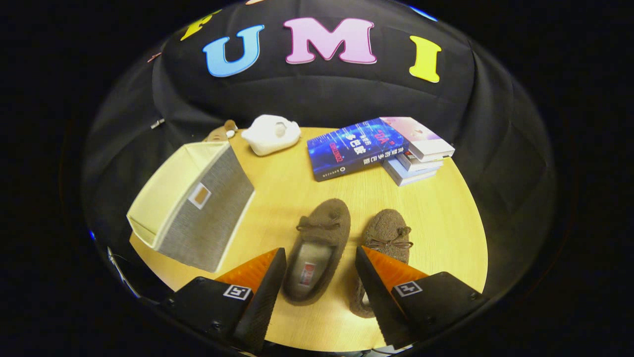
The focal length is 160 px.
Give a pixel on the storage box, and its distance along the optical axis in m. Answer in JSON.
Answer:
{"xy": [198, 203], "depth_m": 0.216}

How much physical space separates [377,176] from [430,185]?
16.5 cm

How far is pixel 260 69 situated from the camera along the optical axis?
476 mm

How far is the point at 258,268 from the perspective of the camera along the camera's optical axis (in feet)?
0.32

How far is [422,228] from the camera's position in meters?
0.31

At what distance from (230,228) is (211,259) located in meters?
0.09

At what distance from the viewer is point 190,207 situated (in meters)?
0.20

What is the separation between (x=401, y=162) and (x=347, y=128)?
21.5 cm

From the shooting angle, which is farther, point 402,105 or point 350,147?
point 402,105

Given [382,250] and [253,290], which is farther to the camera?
[382,250]

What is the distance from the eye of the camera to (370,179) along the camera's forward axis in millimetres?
422

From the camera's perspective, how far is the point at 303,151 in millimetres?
526

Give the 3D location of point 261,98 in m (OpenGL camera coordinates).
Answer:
(-0.270, 0.449, -0.602)

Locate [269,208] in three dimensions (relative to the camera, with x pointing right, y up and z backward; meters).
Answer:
(-0.123, -0.063, -0.373)

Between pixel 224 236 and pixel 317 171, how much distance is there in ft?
0.92

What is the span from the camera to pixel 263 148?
0.48 m

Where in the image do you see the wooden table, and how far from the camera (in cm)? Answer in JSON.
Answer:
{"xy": [446, 218], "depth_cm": 31.3}

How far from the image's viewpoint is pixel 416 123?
1.593ft

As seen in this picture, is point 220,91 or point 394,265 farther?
point 220,91
